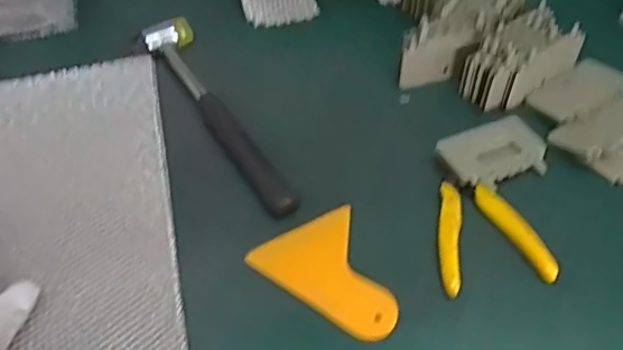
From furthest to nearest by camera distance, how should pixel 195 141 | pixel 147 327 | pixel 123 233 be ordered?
pixel 195 141, pixel 123 233, pixel 147 327

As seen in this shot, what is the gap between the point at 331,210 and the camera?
49.2 centimetres

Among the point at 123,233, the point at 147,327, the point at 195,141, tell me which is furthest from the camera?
the point at 195,141

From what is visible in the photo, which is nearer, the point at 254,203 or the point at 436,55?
the point at 254,203

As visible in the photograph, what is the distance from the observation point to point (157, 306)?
431 millimetres

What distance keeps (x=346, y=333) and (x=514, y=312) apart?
0.387ft

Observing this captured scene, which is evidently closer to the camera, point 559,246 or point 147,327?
point 147,327

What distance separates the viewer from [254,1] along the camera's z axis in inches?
24.20

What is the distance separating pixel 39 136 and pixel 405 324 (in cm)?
34.1

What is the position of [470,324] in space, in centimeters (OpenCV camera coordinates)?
(10.9, 10.2, 43.4)

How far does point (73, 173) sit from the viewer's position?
0.513 m

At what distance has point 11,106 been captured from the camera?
0.556 meters

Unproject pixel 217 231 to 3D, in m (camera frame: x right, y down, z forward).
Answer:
(-0.069, 0.042, 0.470)

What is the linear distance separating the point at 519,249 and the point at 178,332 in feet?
0.810

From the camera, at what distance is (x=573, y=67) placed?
577 mm

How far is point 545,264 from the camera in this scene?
1.471 ft

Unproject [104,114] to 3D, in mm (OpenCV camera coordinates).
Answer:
(-181, -52, 554)

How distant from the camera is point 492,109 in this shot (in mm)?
551

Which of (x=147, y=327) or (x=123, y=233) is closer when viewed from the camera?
(x=147, y=327)

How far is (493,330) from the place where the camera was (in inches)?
17.00

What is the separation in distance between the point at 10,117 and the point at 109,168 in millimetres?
107

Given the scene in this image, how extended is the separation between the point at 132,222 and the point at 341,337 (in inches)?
7.17

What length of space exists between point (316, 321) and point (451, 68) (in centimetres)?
27.0
